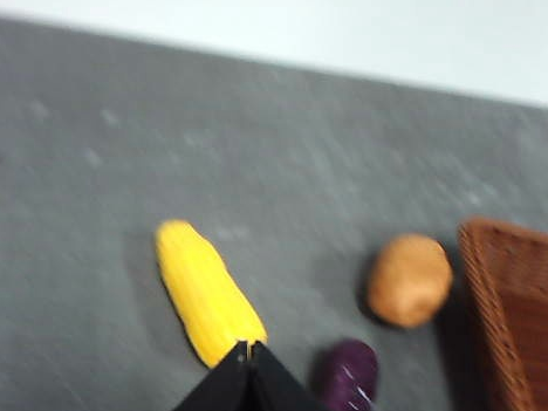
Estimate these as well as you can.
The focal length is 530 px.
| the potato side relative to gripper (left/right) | Right. |
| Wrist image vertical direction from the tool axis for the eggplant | Down. |
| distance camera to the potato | 397 millimetres. |
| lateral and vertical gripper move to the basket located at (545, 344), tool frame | Right: 253 millimetres; down: 163 millimetres. |
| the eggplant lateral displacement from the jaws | Right: 62 millimetres. |
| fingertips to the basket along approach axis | 285 millimetres. |
